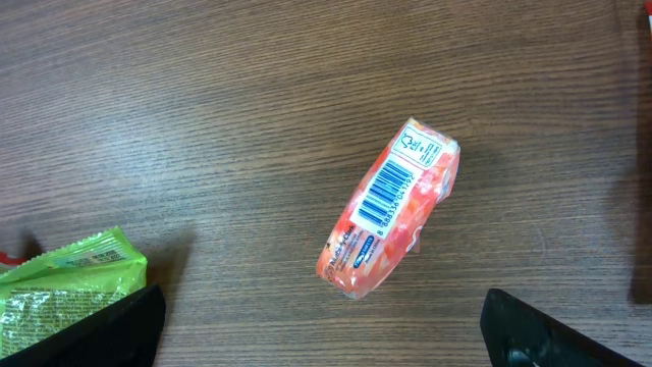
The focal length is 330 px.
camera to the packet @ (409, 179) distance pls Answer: approximately 12.6 cm
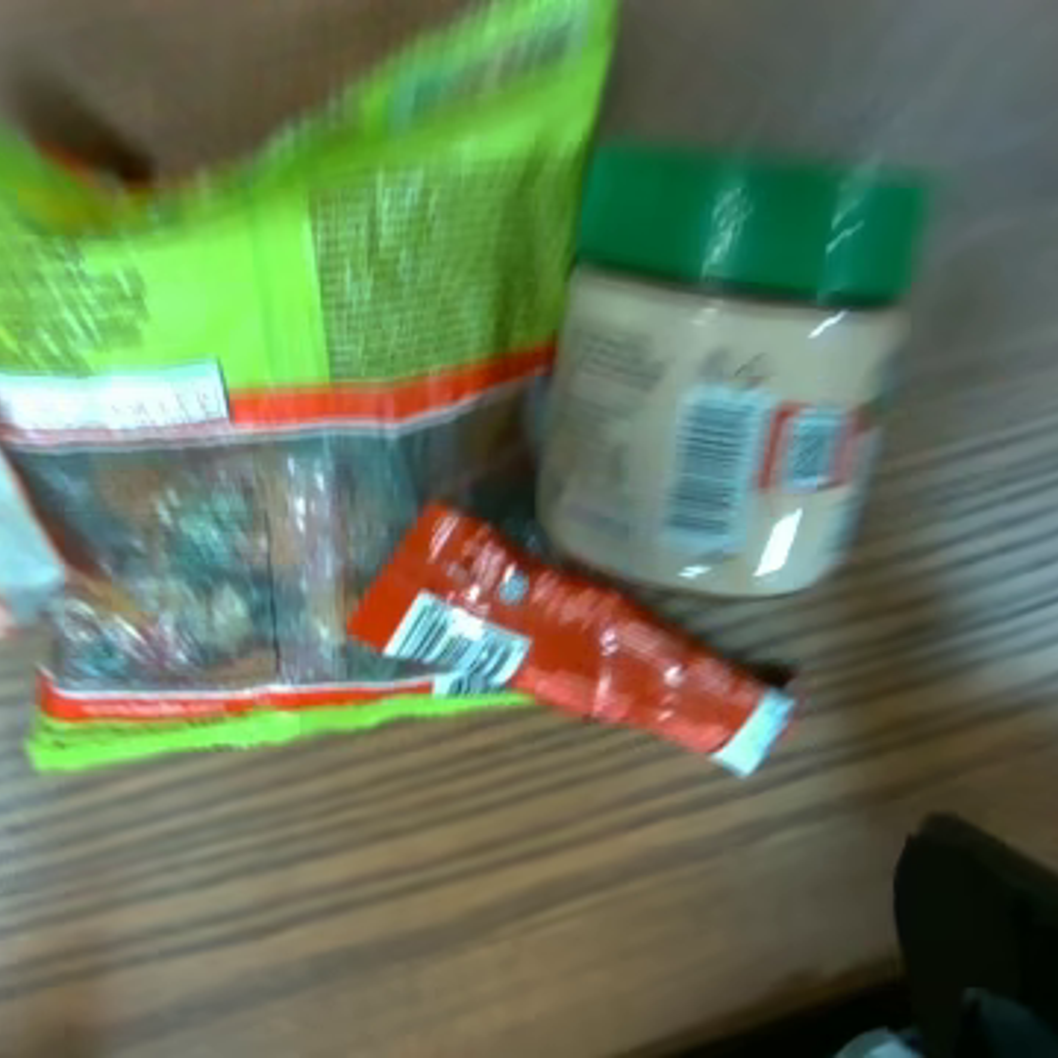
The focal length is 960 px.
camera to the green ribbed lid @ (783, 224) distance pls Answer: approximately 16.4 cm
